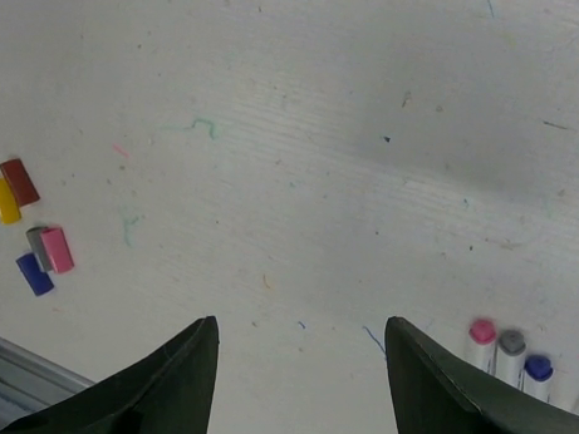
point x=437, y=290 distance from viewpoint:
24.9 centimetres
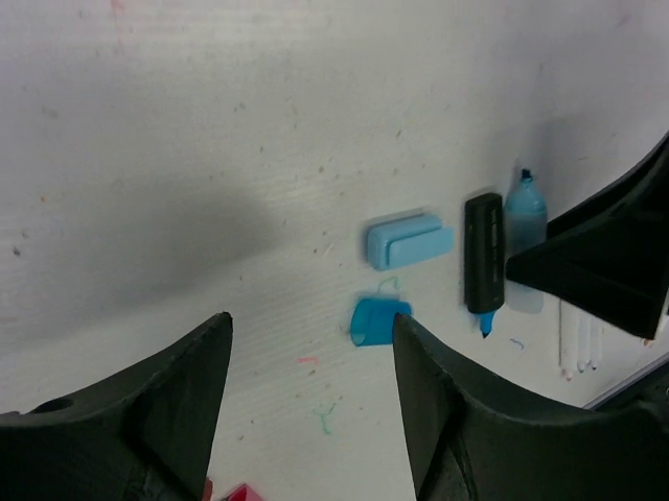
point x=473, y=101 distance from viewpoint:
21.3 centimetres
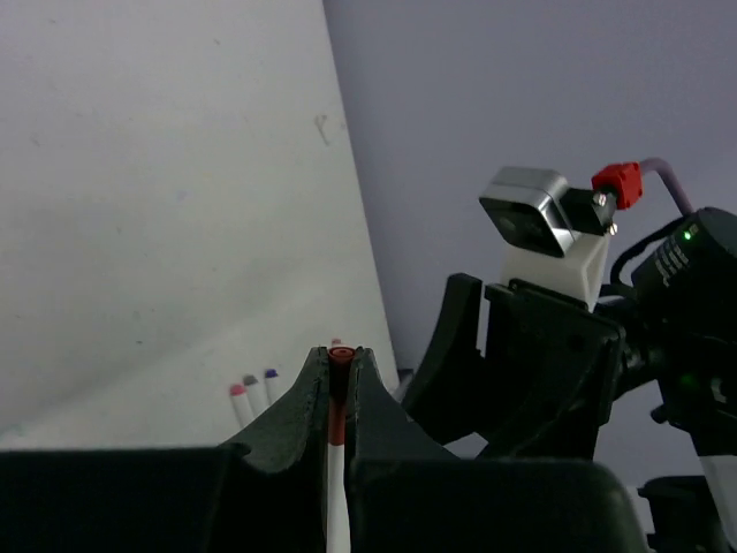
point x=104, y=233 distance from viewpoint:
32.2 centimetres
